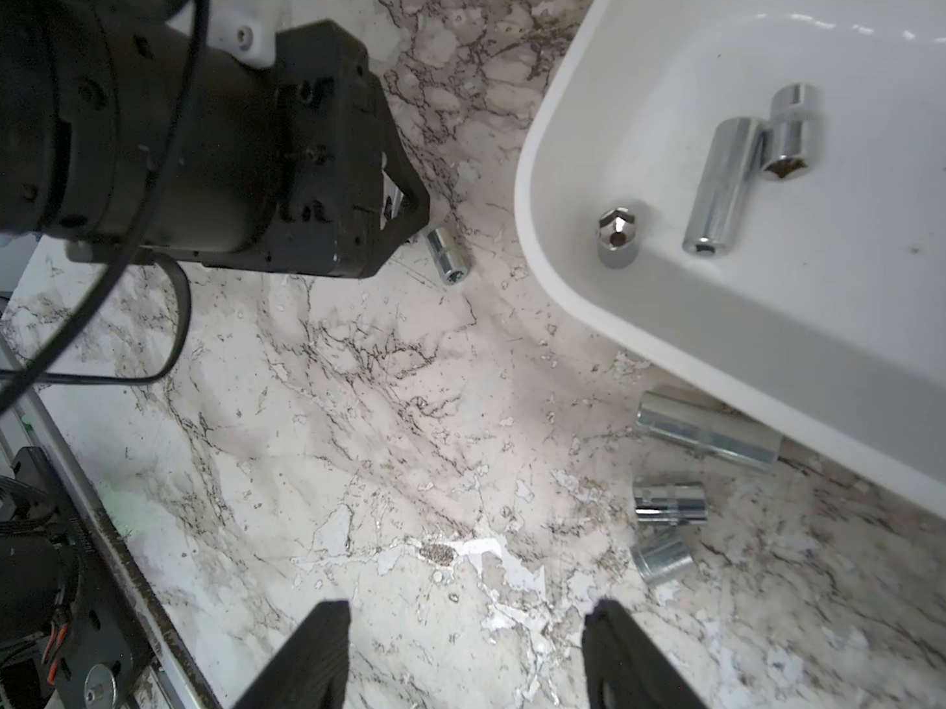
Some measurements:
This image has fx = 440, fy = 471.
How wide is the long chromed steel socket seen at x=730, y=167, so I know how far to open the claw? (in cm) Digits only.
1.7

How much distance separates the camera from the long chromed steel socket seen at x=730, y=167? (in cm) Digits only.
16.8

